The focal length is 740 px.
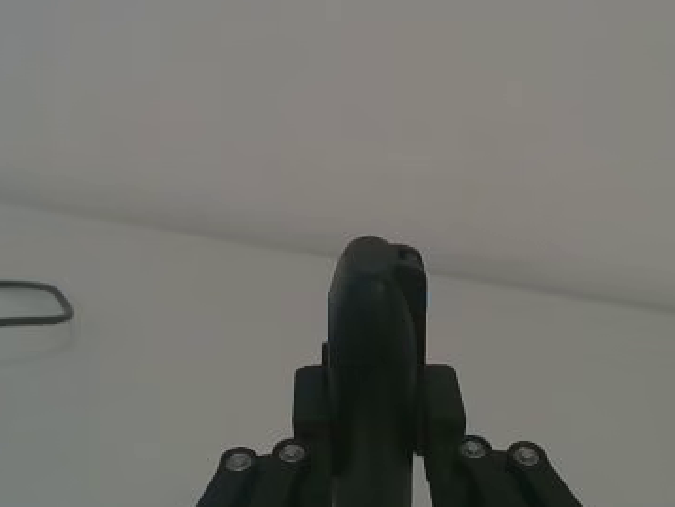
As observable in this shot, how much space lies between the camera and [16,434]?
402mm

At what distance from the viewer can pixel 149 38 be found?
0.602 meters

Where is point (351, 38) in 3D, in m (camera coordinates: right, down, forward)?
(0.010, -0.159, 0.542)

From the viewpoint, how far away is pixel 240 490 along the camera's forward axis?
14.1 cm

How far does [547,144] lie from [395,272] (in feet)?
1.328

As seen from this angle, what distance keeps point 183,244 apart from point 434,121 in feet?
0.765

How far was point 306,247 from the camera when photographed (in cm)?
63.6

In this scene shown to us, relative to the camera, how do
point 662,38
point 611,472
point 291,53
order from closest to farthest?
1. point 611,472
2. point 662,38
3. point 291,53

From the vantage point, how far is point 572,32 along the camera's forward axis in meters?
0.487

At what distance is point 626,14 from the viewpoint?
0.471 m

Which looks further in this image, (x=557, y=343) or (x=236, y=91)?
(x=236, y=91)

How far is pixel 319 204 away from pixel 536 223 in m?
0.176

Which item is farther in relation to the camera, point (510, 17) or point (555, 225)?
point (555, 225)

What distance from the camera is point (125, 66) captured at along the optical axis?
24.53 inches

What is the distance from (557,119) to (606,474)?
0.251 meters

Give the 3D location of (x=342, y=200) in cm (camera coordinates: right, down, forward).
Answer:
(0.4, -4.4, 60.8)

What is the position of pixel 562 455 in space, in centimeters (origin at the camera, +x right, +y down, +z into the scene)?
(11.8, 10.5, 38.8)

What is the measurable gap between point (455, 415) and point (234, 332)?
352 millimetres

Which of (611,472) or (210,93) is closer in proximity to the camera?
(611,472)

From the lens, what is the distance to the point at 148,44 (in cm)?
60.5

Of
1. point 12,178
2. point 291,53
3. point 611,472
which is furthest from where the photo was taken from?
point 12,178

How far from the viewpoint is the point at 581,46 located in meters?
0.489

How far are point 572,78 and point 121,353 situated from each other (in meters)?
0.351
